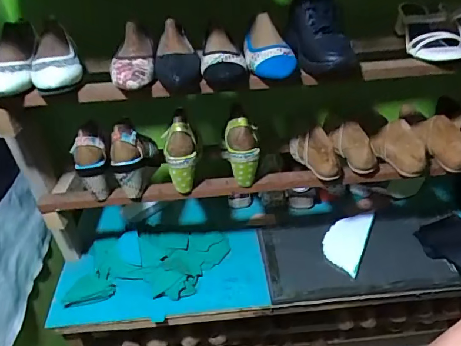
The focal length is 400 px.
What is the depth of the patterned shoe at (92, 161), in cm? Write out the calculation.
Edges: (82, 125), (103, 200)
True span across the view ≈ 15.9 cm
Span in the image = √((103 − 82)² + (200 − 125)²) = 78 px
Distance = focal length × true span ÷ span in the image = 400 × 15.9 ÷ 78 = 81.5 cm
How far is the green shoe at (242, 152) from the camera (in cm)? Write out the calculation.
Edges: (242, 116), (242, 187)
True span across the view ≈ 14.6 cm
Span in the image = 187 − 116 = 71 px
Distance = focal length × true span ÷ span in the image = 400 × 14.6 ÷ 71 = 82.3 cm
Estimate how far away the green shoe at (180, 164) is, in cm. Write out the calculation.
Edges: (175, 122), (188, 193)
True span across the view ≈ 14.8 cm
Span in the image = √((188 − 175)² + (193 − 122)²) = 72 px
Distance = focal length × true span ÷ span in the image = 400 × 14.8 ÷ 72 = 82.2 cm
